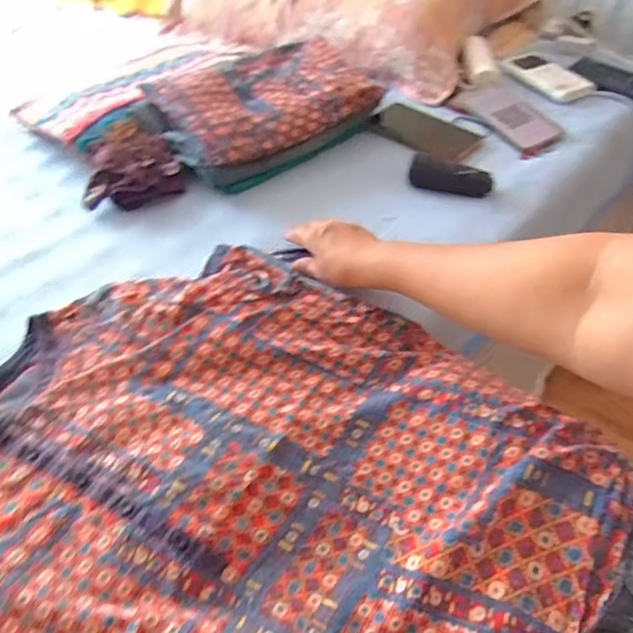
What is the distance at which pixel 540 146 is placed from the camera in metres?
0.767

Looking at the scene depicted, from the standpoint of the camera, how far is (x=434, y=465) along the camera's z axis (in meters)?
0.440

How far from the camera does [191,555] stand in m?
0.393

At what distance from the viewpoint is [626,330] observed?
1.015ft

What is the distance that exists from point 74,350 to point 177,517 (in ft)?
0.717

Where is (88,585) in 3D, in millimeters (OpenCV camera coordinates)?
(-163, 192, 377)

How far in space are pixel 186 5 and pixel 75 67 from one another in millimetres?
345

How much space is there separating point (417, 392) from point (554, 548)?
0.160 meters

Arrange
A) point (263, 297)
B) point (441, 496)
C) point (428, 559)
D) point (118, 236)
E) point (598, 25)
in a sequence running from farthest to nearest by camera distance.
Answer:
point (598, 25)
point (118, 236)
point (263, 297)
point (441, 496)
point (428, 559)

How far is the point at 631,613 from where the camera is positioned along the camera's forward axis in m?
0.363

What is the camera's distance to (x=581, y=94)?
0.835m

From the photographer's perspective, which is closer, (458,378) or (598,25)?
(458,378)

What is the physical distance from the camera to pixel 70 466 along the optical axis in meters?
0.436

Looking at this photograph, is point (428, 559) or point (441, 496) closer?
point (428, 559)

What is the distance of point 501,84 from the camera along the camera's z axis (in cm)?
85.1

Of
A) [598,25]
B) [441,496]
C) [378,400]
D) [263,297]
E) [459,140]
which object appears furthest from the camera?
[598,25]

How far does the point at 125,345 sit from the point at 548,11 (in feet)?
3.185

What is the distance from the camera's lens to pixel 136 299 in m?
0.557

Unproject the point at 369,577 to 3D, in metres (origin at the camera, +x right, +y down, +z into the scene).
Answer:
(0.040, 0.195, 0.395)

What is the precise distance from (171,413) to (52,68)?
1248 mm

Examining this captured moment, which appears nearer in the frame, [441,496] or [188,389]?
[441,496]

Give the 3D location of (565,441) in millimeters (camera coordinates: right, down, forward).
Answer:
(200, 101, 425)

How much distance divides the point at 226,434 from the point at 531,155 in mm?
592
